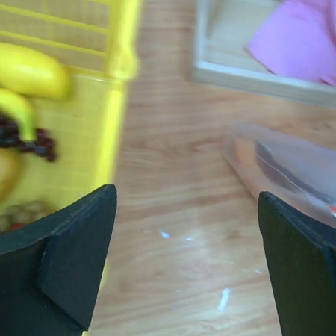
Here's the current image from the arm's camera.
> How far left or right of the fingertips is the yellow fruit at (26,70)?
23.0 centimeters left.
> If the end effector travels 14 centimeters straight along where it's pointed, does it stop short of the yellow fruit at (26,70)?
Yes
